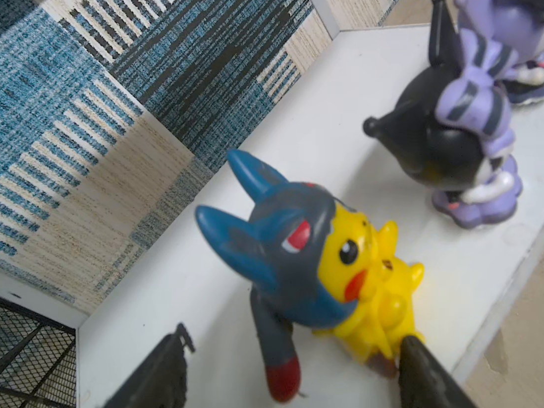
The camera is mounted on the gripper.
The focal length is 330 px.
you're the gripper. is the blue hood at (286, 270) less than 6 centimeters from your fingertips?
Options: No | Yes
Yes

